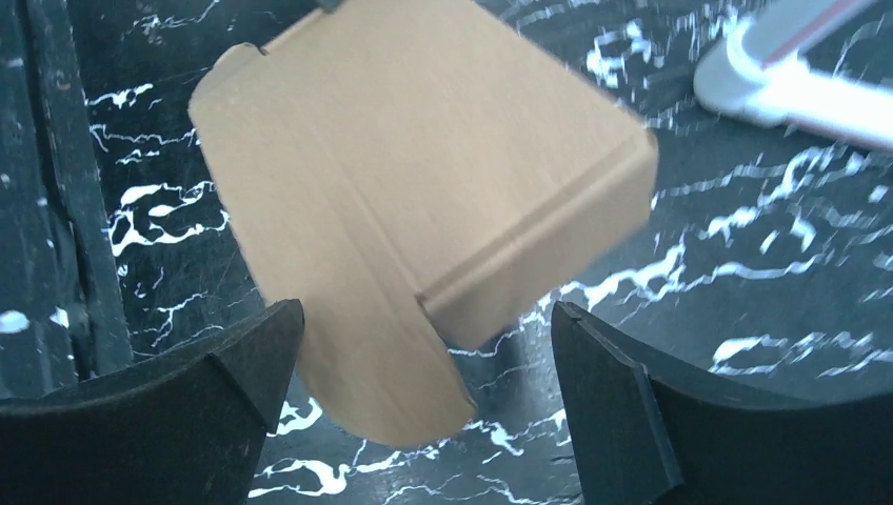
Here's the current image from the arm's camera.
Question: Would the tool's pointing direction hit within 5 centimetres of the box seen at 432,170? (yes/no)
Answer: yes

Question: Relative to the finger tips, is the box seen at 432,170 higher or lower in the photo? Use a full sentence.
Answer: In the photo, the box seen at 432,170 appears higher than the finger tips.

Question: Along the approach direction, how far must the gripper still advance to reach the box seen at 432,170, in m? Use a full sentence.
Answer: Along where the gripper points, the separation between its tips and the box seen at 432,170 is 0.047 metres.

